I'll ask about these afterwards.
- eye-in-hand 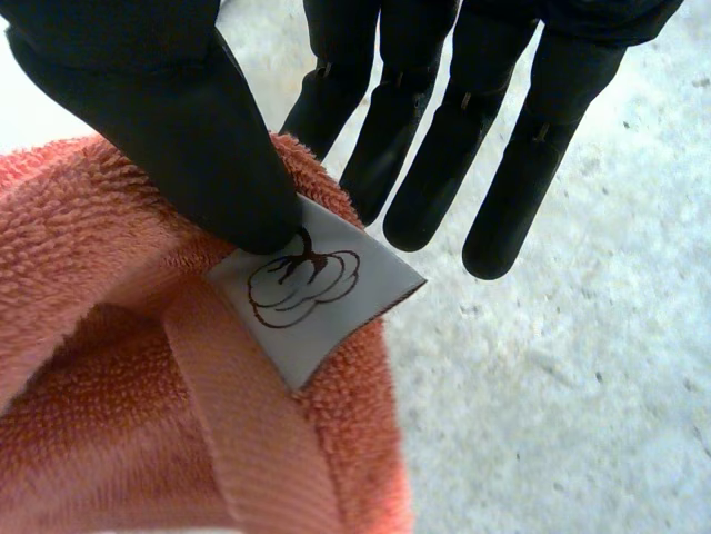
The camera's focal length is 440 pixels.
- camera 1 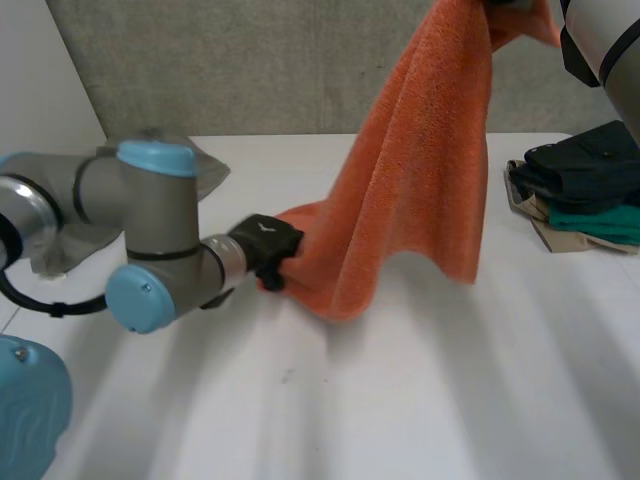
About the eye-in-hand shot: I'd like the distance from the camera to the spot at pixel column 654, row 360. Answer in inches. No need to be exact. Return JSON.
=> {"result_in": 23}
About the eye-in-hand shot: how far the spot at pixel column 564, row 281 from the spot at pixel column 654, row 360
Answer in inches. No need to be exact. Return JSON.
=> {"result_in": 6}
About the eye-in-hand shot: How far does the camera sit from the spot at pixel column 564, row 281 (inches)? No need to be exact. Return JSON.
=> {"result_in": 25}
